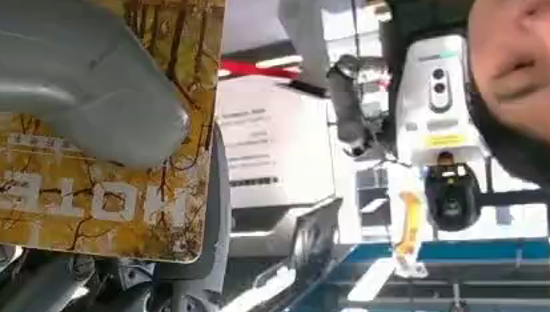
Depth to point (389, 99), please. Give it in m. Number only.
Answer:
1.953
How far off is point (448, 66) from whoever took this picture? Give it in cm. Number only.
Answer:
188.0
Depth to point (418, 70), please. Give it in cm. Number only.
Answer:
190.5
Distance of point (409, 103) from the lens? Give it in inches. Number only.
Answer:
75.3
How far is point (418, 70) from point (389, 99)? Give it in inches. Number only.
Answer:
4.8
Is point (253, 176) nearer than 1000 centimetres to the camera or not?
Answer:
Yes
